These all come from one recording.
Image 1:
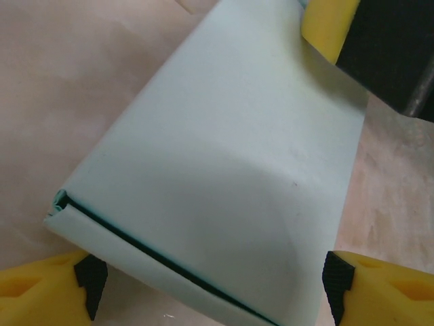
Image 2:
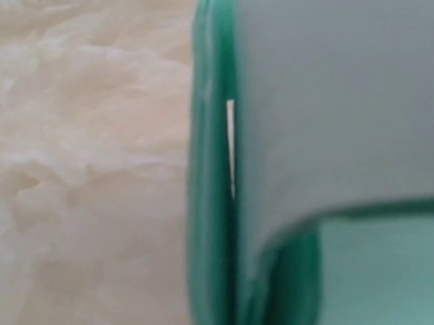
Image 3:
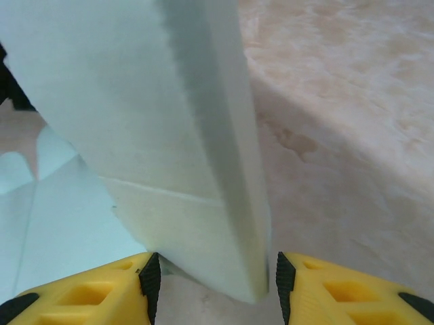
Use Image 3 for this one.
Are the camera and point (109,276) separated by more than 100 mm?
No
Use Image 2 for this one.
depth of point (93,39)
225 mm
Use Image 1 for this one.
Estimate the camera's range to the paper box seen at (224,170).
89 mm
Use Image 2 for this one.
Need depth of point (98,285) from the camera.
142 mm
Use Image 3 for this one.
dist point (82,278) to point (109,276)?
7 mm
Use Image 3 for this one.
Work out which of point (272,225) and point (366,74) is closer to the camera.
Point (272,225)
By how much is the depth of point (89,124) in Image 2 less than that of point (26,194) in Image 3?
61 mm
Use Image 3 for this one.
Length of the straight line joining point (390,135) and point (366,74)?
95 mm
